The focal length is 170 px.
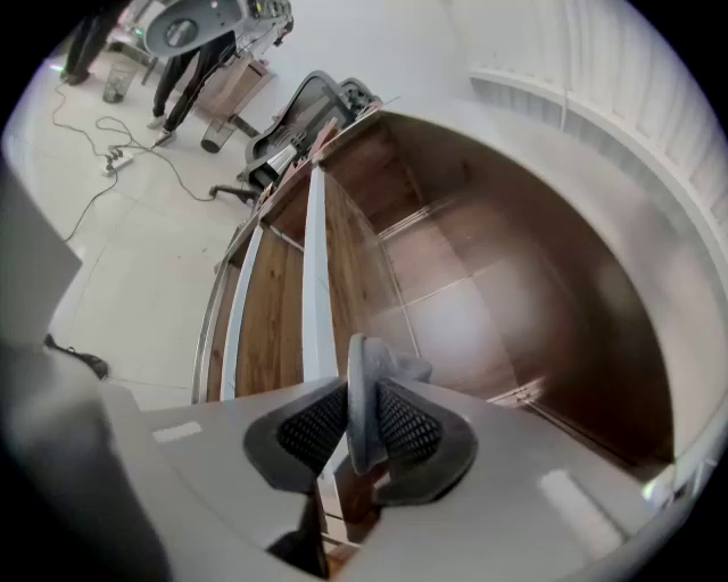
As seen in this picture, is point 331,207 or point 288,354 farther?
point 288,354

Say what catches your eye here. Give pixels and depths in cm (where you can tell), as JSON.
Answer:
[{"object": "wooden shelf", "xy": [274, 301], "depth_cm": 50.3}, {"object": "grey slipper", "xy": [366, 381]}]

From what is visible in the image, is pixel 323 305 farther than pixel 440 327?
No

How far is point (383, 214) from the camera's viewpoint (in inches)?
25.79

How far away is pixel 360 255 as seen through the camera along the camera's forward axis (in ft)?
1.328

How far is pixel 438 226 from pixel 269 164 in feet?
3.018

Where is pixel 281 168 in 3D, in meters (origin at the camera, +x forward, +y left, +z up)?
(0.766, 0.454, 0.668)

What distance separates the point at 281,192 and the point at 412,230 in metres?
0.508

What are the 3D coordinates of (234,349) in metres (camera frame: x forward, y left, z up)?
(0.335, 0.304, -0.137)

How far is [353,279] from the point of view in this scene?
0.312m

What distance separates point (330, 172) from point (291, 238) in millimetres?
315

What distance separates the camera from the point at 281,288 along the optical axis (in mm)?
552

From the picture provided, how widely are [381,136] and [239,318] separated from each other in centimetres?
65.1

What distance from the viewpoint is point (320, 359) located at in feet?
0.519

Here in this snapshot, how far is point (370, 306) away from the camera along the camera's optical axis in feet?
1.082

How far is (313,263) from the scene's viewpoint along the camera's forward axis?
8.66 inches

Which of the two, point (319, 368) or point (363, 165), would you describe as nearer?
point (319, 368)

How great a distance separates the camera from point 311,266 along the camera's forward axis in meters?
0.219
